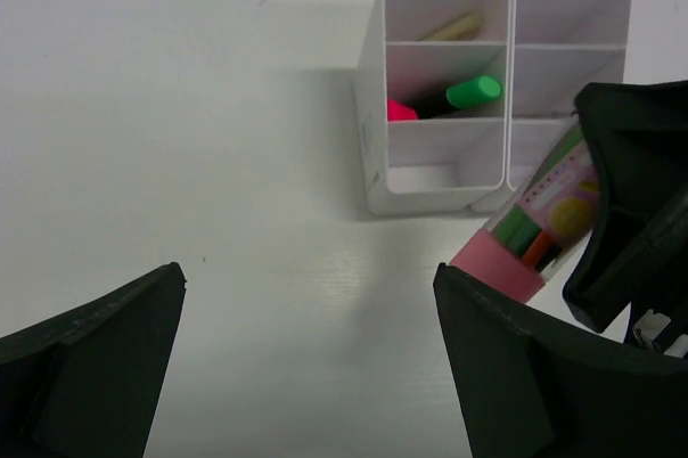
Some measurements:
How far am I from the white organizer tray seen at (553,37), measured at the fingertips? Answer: 36.0 cm
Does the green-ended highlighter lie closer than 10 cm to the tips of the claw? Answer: no
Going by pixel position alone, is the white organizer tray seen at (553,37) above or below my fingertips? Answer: above
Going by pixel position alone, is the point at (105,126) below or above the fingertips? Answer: above
